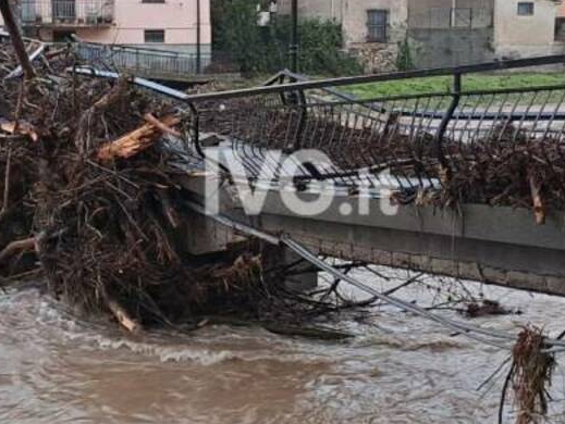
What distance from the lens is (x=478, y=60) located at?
141ft

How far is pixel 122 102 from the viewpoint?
981 centimetres

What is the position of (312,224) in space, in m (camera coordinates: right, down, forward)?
(0.25, 0.10, 7.74)

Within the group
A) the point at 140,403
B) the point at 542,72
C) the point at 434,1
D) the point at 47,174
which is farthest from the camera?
the point at 434,1

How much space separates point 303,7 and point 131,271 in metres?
35.8

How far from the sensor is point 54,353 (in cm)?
960

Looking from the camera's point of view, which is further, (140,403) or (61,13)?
(61,13)

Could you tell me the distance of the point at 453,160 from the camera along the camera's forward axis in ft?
20.2

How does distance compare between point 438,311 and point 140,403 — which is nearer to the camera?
point 140,403

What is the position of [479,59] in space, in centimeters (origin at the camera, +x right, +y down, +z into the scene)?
(888, -689, 4260)

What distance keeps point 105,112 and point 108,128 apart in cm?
17

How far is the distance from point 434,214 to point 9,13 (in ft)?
16.5

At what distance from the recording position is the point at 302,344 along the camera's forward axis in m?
9.83

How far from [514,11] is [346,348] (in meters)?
37.1

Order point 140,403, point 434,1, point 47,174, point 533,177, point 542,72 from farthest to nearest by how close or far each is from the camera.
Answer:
point 434,1, point 542,72, point 47,174, point 140,403, point 533,177

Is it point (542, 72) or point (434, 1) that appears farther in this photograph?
point (434, 1)

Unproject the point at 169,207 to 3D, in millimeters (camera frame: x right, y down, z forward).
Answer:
(-1114, -50, 9418)

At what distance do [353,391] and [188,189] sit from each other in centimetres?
258

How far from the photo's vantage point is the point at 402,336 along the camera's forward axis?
10165mm

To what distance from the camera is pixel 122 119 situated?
9830mm

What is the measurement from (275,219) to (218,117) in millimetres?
2999

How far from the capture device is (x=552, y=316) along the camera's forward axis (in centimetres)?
1091

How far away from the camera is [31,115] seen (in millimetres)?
10223
